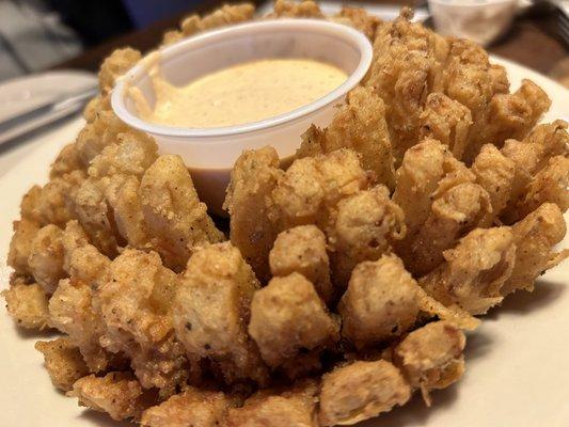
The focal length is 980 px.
Of the dipping sauce at (239, 93) and the surface at (136, 200), which is a longer way from the camera?
dipping sauce at (239, 93)
farther from camera: the surface at (537, 183) or the surface at (166, 79)?
surface at (166, 79)
In this picture, how far from the camera is the surface at (216, 161), in centimetres?
25.2
What is the true 3D distance from the dipping sauce at (239, 93) to the surface at (537, 183), in centimetres?
9.5
